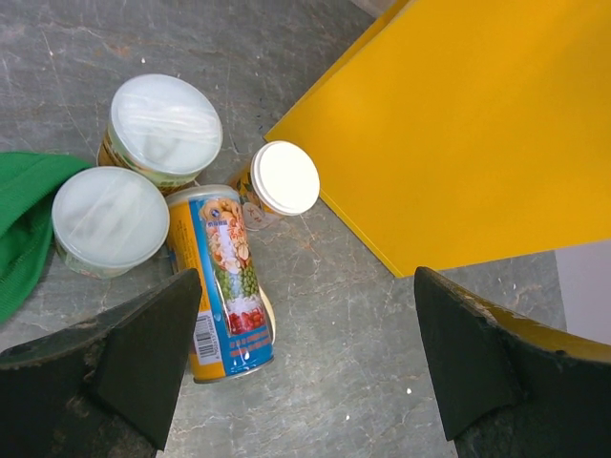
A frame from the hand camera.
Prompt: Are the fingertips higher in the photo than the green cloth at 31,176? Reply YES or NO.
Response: NO.

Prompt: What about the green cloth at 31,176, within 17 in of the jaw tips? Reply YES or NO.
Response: YES.

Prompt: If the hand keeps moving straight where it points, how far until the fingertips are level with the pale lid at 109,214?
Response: 78 mm.

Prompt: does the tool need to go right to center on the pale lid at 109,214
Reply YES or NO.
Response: NO.

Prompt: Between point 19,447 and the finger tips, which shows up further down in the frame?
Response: Point 19,447.

